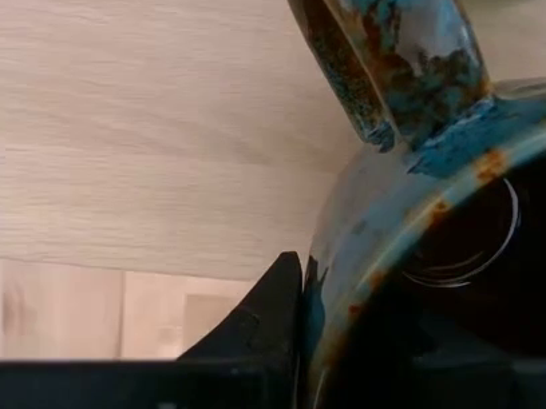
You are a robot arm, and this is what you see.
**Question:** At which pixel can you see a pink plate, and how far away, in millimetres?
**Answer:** I don't see any pink plate in this image.

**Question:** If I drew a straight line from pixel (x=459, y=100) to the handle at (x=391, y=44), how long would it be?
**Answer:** Approximately 15 millimeters.

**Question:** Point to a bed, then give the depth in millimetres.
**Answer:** No bed in view, so I can't say.

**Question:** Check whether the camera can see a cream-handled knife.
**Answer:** no

